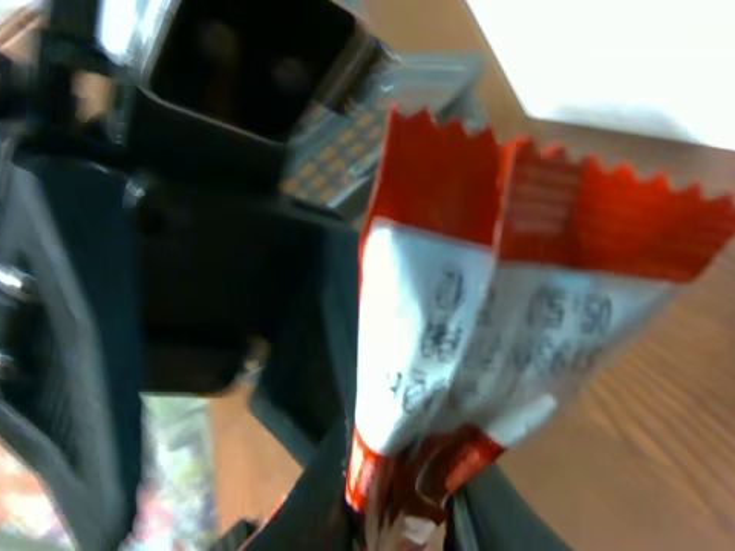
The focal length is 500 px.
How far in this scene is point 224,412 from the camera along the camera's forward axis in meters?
0.87

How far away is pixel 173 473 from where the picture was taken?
1.00m

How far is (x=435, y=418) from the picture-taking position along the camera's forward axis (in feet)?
0.20

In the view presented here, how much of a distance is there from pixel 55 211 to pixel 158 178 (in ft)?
0.10

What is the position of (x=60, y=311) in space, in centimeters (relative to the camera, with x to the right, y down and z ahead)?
(-5.6, 0.7, 9.3)

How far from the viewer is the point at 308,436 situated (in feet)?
0.43

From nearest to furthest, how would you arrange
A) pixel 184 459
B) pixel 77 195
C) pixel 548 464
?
pixel 77 195, pixel 548 464, pixel 184 459

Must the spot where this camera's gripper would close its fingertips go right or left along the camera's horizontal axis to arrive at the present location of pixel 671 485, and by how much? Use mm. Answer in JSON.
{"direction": "right", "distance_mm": 233}

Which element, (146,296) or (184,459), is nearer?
(146,296)

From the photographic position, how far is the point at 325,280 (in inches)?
5.58

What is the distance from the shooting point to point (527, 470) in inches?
18.01

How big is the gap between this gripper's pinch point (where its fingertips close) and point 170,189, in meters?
0.08

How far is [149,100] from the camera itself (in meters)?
0.12

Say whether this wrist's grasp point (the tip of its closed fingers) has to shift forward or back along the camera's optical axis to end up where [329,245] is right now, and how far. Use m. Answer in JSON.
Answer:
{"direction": "forward", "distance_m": 0.051}

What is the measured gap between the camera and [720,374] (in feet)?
1.33

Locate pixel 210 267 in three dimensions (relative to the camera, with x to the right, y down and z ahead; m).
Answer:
(-0.044, -0.002, 0.142)

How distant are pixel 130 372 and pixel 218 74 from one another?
0.07 m

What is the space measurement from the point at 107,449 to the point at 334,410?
6.3 cm

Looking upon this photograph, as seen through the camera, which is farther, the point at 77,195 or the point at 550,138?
the point at 550,138

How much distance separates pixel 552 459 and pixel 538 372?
1.470 feet

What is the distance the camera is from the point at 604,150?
71.7 cm

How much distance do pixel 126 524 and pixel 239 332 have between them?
3.35 inches

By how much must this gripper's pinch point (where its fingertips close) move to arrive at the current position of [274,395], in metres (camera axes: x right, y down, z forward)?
(-0.032, 0.002, 0.056)

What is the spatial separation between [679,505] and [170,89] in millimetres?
432

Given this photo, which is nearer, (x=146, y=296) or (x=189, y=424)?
(x=146, y=296)

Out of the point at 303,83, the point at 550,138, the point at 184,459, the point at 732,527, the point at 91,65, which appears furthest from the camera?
the point at 184,459

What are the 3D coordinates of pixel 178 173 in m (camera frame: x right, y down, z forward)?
(-0.051, -0.028, 0.137)
